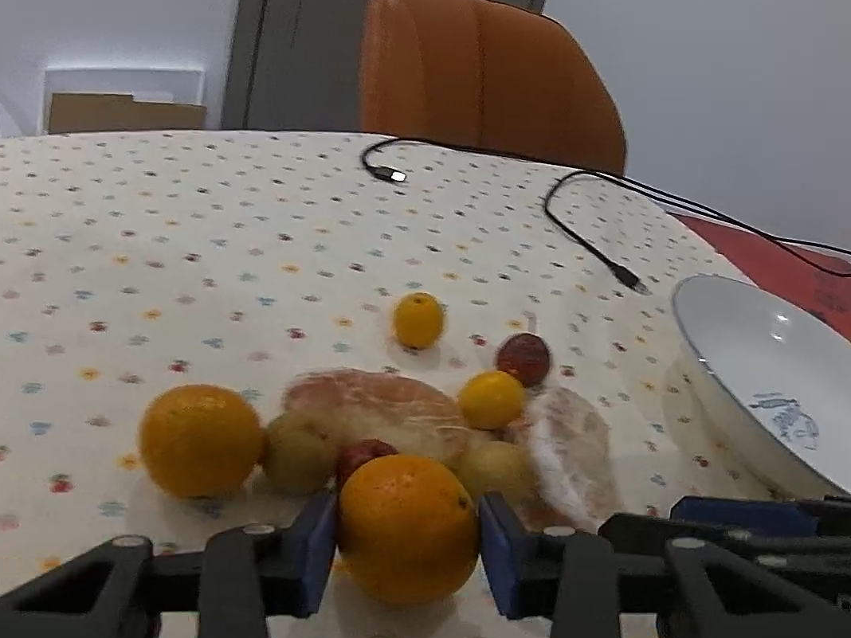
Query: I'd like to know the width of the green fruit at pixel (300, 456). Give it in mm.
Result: A grasp on the green fruit at pixel (300, 456) requires a jaw opening of about 23 millimeters.
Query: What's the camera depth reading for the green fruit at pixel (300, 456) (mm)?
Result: The z-distance from the camera to the green fruit at pixel (300, 456) is 183 millimeters.
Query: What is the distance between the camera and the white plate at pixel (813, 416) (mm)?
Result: As far as I can tell, the white plate at pixel (813, 416) is 311 millimeters from the camera.
